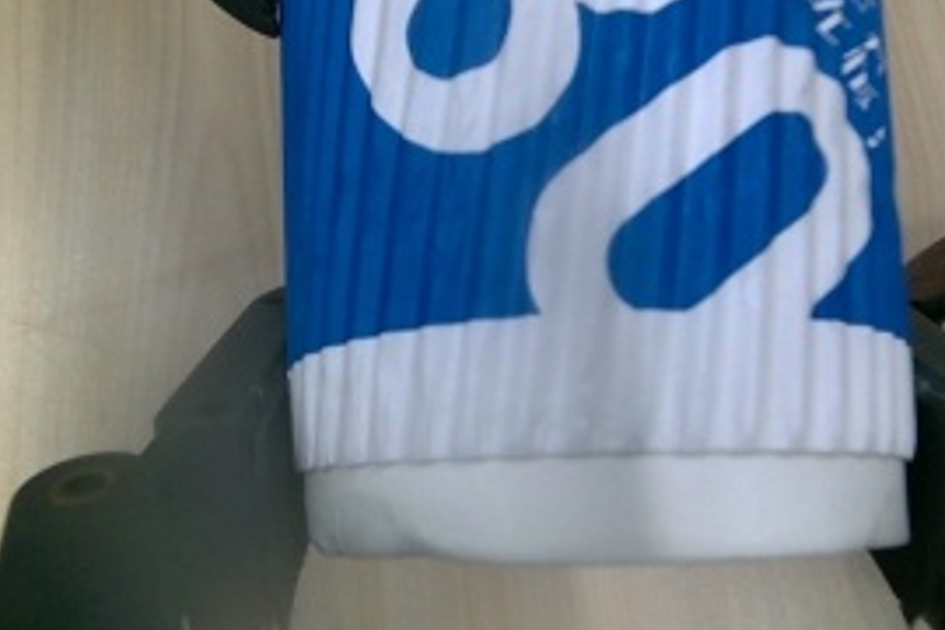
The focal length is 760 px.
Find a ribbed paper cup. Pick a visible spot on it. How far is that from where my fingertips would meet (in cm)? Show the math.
Where the fingertips would meet: at (558, 340), depth ≈ 11.2 cm
Ribbed paper cup: at (600, 372), depth ≈ 6.3 cm
Ahead = object depth - fingertip depth = 6.3 - 11.2 = -4.9 cm
Right of the fingertips ≈ -0.1 cm
Down from the fingertips ≈ -0.1 cm
Total distance = √(ahead² + right² + down²) = √((-4.9)² + (-0.1)² + (-0.1)²) = 4.9 cm
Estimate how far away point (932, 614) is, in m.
0.07
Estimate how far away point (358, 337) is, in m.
0.07
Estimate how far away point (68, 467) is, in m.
0.07
